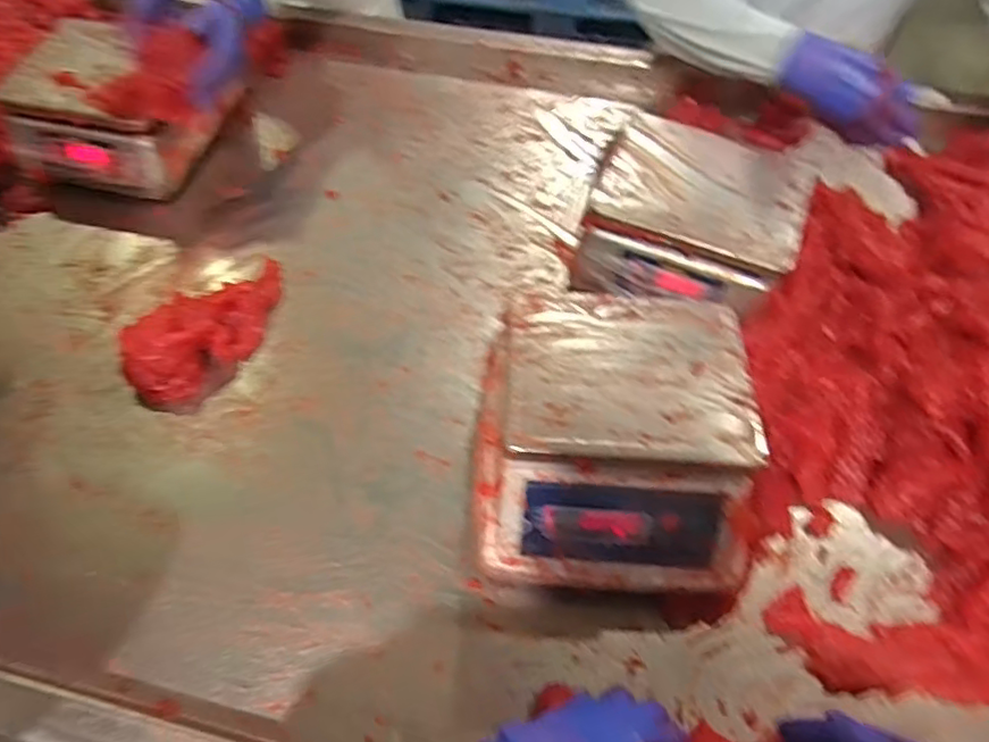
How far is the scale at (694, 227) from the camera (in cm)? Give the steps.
Endpoints: (573, 285), (849, 159)
Real size ≈ 36.3 cm
Size in the image = √((849 − 573)² + (285 − 159)²) = 303 px
Focal length ≈ 650 px
Depth = focal length × real size / size in the image = 650 × 36.3 / 303 = 77.9 cm
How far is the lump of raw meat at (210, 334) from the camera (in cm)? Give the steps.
Endpoints: (123, 377), (281, 270)
Real size ≈ 21.4 cm
Size in the image = √((281 − 123)² + (377 − 270)²) = 191 px
Depth = focal length × real size / size in the image = 650 × 21.4 / 191 = 72.8 cm
